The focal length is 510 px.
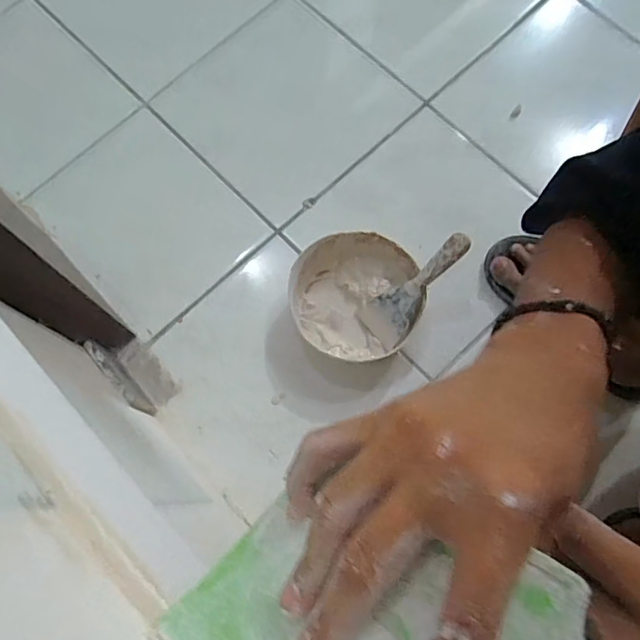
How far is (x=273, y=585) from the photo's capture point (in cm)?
21.8

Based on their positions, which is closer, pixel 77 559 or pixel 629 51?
pixel 77 559

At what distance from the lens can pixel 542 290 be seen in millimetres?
303

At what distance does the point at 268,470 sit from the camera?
0.629 meters

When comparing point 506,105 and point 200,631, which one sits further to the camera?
point 506,105

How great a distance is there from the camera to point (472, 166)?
0.784 m

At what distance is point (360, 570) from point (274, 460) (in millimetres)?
472

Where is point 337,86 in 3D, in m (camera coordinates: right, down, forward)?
(0.025, -0.349, 0.837)

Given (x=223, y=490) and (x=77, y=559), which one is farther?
(x=223, y=490)

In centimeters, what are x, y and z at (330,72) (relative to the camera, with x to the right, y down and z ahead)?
(1.5, -36.8, 83.5)

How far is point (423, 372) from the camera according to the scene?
2.192 ft

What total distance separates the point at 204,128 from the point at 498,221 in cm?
45.7

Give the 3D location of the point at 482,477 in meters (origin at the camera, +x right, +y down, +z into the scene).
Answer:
(0.055, 0.054, 0.170)

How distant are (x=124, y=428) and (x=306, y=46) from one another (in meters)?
0.640

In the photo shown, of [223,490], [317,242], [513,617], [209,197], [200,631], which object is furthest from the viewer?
[209,197]

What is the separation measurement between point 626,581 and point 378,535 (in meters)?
0.099

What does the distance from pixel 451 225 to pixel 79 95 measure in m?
0.651

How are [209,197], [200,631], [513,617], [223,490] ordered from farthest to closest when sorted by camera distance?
[209,197], [223,490], [200,631], [513,617]

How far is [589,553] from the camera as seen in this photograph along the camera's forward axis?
0.653 feet

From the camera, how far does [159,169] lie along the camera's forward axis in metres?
0.784

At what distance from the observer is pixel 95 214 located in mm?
765

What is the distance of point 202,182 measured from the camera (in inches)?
30.54

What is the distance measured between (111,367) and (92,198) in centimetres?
29.1
